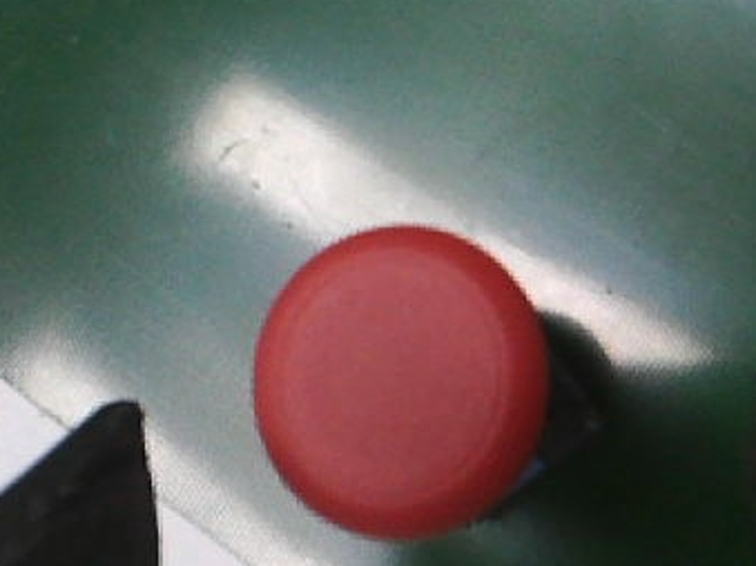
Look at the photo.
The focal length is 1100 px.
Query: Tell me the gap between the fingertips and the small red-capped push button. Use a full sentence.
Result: From the fingertips, the distance to the small red-capped push button comes to 19 mm.
